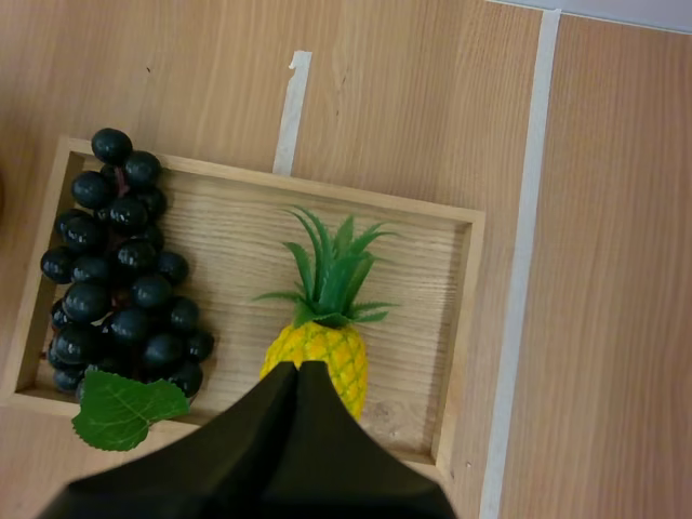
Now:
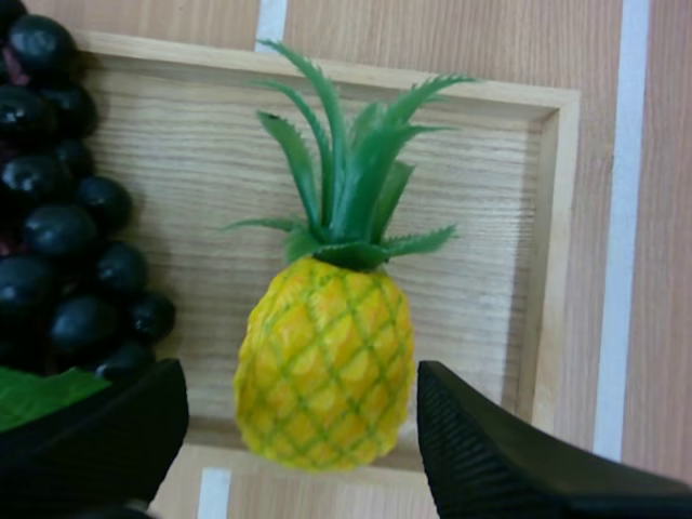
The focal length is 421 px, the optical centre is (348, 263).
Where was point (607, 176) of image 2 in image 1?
[508, 262]
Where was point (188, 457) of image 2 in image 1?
hidden
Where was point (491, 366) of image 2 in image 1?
[421, 387]
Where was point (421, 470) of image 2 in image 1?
hidden
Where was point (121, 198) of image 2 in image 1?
[183, 266]
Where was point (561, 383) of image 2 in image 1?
[470, 401]
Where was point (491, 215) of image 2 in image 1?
[427, 287]
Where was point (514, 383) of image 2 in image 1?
[435, 399]
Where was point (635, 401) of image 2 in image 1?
[518, 415]
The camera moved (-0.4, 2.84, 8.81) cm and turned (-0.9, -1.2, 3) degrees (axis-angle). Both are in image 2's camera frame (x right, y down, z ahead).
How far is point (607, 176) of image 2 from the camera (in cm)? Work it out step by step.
Same point in image 1: (508, 262)
Lens distortion: small
With the camera's turn undone = (508, 262) rotated by (0.9, 1.2, -3) degrees = (518, 247)
Disparity in x = 518 − 607 = -89 px
Pixels from centre = 518 − 348 = 170 px
Depth = (focal length × move right − pixels from centre × move ahead) ÷ disparity = (421 × (-0.4) − 170 × 8.81) ÷ (-89) = (-168.4 − 1497.7) ÷ (-89) = -1666.1 ÷ (-89) = 18.7 cm
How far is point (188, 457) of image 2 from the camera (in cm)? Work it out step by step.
Same point in image 1: hidden, so can't triangulate
Depth by eye ≈ 17.1 cm
